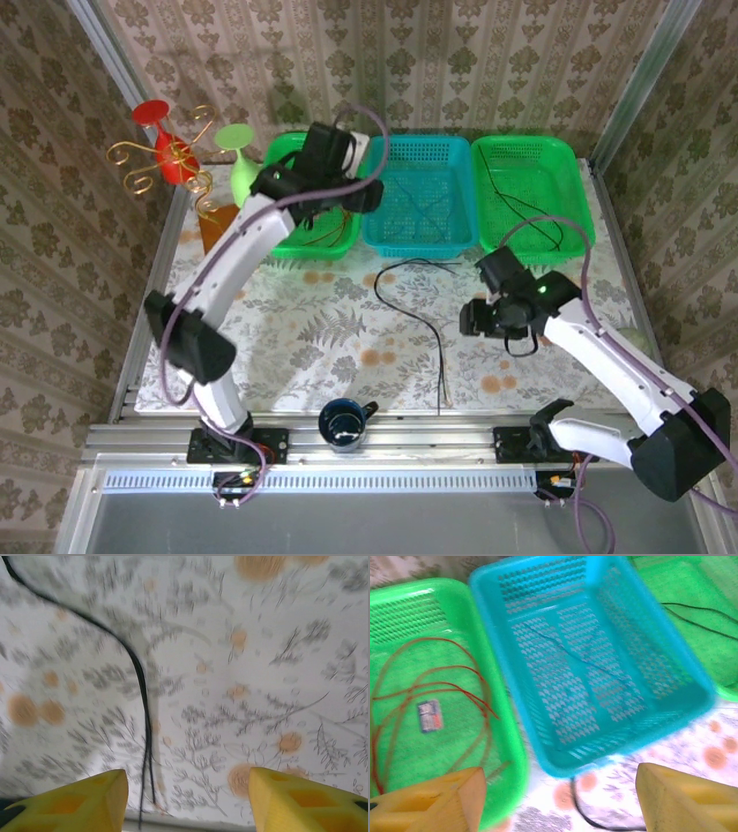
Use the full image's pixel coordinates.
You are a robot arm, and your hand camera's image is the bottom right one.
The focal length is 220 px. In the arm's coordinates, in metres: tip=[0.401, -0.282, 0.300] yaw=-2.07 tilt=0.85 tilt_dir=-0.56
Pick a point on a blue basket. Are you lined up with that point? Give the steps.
Blue basket: at (611, 590)
Going straight down, the gripper lands at: (547, 784)
Error right in the picture ≈ 0.119 m
Error up in the picture ≈ 0.337 m
Picture right, in the arm's axes = (cos(yaw), sin(yaw)) = (cos(-2.07), sin(-2.07)) = (-0.479, -0.878)
Picture up, in the arm's axes = (-sin(yaw), cos(yaw)) = (0.878, -0.479)
Move = error right × picture right + error up × picture up = 0.119 × (-0.479, -0.878) + 0.337 × (0.878, -0.479) = (0.239, -0.266) m
Goal = tip + move = (0.401, -0.282) + (0.239, -0.266) = (0.640, -0.548) m
Distance to move = √(0.239² + (-0.266)²) = 0.358 m
Lined up (within 0.02 m)? 0.358 ≥ 0.02, so no
